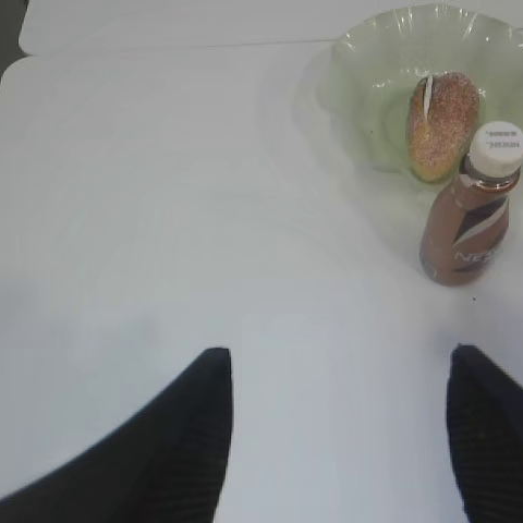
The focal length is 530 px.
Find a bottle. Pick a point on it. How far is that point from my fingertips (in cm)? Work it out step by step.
Where the fingertips would meet: at (340, 385), depth ≈ 12.0 cm
Bottle: at (467, 218), depth ≈ 36.2 cm
Forward = object depth - fingertip depth = 36.2 - 12.0 = 24.2 cm
Right of the fingertips ≈ 9.1 cm
Down from the fingertips ≈ -4.9 cm
Straight-line distance = √(forward² + right² + down²) = √(24.2² + 9.1² + (-4.9)²) = 26.3 cm
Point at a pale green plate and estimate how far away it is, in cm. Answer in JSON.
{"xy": [380, 59], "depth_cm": 53.9}
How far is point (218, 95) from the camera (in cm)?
55.6
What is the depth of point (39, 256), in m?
0.47
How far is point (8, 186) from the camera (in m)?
0.51
